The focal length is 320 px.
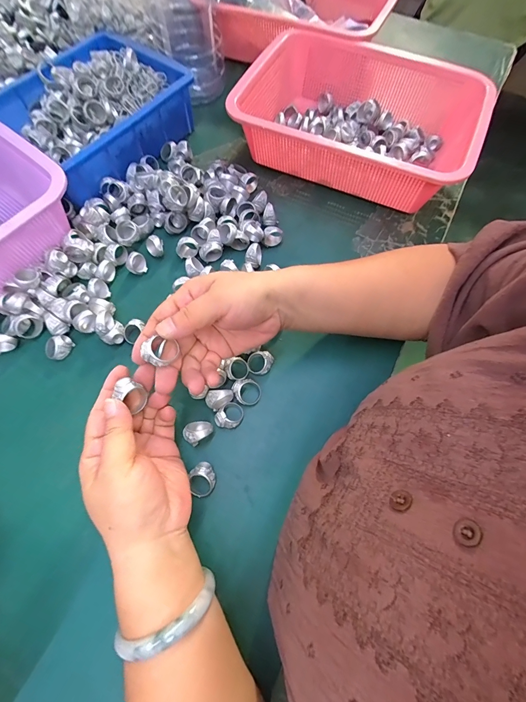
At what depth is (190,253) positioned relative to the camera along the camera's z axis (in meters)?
0.395

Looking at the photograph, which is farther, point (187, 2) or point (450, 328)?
point (187, 2)

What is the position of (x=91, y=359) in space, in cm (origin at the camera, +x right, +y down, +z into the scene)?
(-18.7, 0.9, 34.3)

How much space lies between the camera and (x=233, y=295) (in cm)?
24.4

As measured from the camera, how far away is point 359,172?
14.95 inches

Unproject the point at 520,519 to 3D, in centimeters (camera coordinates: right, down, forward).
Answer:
(12.2, 8.0, 15.0)

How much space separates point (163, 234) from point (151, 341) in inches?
8.67

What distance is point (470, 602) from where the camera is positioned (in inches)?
5.57

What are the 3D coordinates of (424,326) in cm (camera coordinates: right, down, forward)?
(15.8, -2.3, 30.9)

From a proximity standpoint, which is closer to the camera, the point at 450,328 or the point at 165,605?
the point at 165,605

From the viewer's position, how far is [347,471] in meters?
0.226

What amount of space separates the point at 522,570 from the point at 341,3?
34.53 inches

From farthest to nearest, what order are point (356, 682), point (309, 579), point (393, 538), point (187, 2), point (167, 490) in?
point (187, 2), point (167, 490), point (309, 579), point (393, 538), point (356, 682)

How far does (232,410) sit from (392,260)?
0.215m

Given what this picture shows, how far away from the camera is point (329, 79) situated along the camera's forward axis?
483 mm

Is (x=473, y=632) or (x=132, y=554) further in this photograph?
(x=132, y=554)

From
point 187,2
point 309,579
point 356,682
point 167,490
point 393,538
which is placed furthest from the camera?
point 187,2

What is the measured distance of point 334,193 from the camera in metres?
0.436

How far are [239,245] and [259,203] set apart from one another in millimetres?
65

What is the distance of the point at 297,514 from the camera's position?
0.249 metres

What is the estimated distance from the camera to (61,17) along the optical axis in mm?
494

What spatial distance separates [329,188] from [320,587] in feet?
1.462

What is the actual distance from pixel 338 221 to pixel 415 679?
42.7 cm
